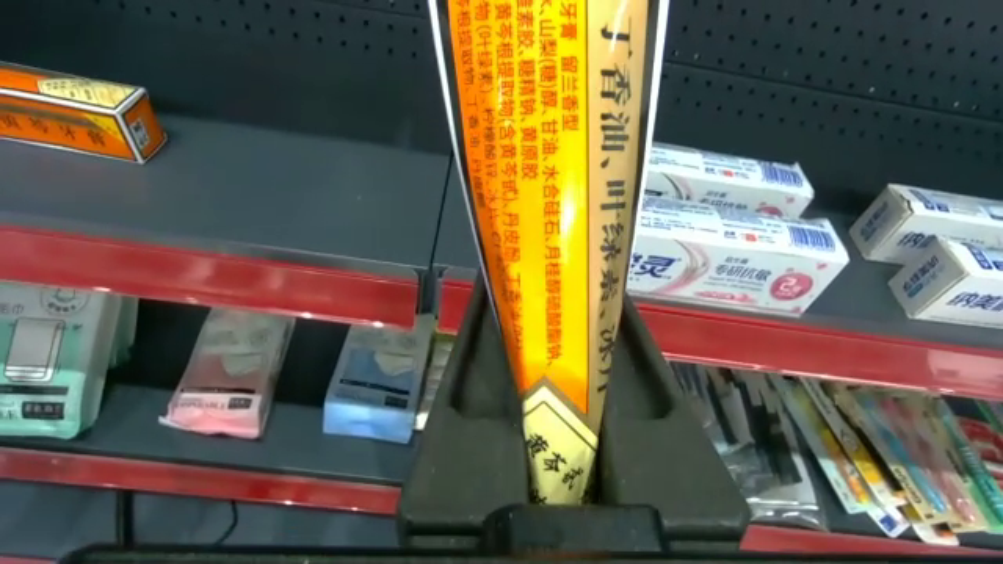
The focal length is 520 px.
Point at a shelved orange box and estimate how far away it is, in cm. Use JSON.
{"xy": [71, 107], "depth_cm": 36.7}
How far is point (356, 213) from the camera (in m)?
0.391
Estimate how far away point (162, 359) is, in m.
0.741
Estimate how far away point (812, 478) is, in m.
0.737
